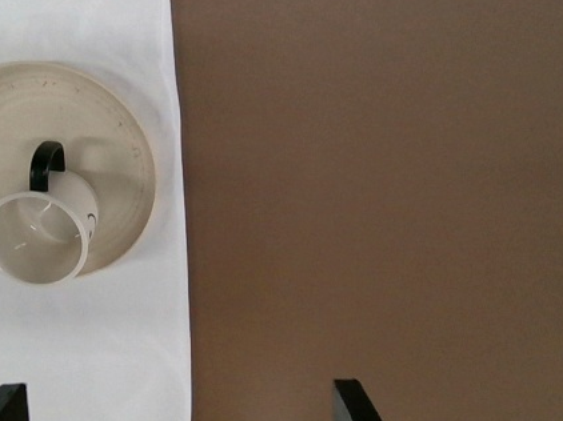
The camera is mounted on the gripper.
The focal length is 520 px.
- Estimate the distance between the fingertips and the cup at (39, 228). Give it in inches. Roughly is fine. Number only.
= 17
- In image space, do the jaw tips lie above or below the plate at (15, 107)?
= Below
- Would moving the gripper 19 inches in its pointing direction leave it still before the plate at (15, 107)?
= No
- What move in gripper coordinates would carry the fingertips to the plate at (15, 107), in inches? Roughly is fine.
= 7 left, 4 up, 14 forward
